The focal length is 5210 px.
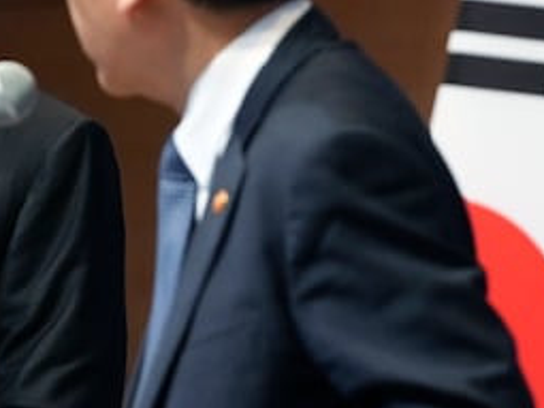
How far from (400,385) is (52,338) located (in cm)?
222

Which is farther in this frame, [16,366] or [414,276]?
[16,366]

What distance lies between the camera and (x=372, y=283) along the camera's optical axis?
13.7 feet

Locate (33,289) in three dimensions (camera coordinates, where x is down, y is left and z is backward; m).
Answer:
(0.11, 0.29, -6.42)

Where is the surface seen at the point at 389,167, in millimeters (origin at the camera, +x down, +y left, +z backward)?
(-30, -96, -4267)

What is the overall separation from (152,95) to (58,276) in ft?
6.07

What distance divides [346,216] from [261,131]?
0.77 feet

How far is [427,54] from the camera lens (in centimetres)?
1527

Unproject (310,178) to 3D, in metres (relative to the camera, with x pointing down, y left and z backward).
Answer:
(-0.02, -0.03, -4.27)

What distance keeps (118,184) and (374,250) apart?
263 cm

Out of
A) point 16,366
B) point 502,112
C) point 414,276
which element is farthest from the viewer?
point 502,112

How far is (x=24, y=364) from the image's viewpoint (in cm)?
637

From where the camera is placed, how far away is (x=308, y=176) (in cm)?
427

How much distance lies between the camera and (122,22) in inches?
179

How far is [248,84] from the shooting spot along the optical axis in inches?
178

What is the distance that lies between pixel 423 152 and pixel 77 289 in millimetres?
2067

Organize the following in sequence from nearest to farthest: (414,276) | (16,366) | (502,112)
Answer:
(414,276) → (16,366) → (502,112)

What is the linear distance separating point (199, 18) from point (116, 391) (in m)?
2.04

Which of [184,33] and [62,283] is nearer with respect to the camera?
[184,33]

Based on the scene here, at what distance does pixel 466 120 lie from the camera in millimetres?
8581

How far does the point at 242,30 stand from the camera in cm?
455

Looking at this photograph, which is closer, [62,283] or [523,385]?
[523,385]

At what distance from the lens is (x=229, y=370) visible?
4337 millimetres
